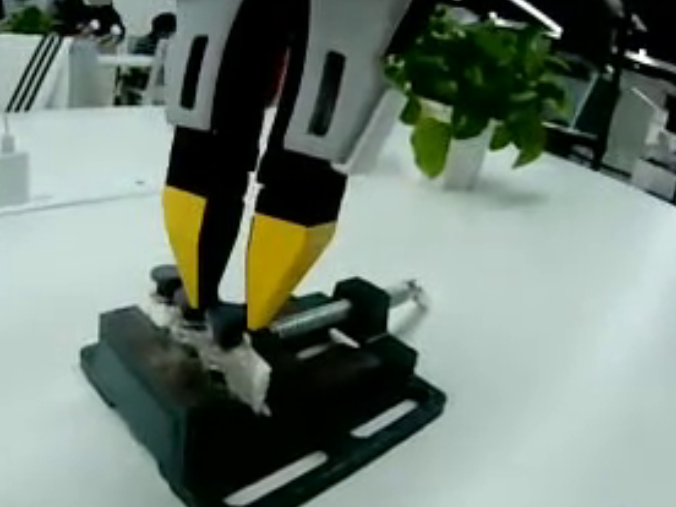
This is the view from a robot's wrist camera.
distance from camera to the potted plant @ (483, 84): 724 mm
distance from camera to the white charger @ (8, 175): 404 mm
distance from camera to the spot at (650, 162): 4368 mm
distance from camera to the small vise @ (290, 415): 211 mm
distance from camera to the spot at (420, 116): 761 mm
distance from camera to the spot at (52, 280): 314 mm
